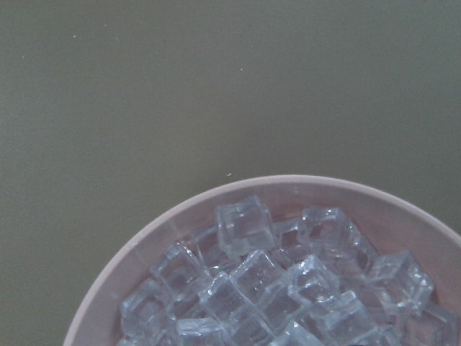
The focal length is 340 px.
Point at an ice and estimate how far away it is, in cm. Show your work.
Location: (243, 221)
Edges: (217, 232), (271, 220)
Size in the image = √((271 - 217)² + (232 - 220)²) = 55 px
Real size ≈ 2.7 cm
Distance = focal length × real size / size in the image = 340 × 2.7 / 55 = 16.7 cm
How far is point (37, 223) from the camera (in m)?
0.241
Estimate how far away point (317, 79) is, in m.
0.246
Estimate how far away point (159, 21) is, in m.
0.258
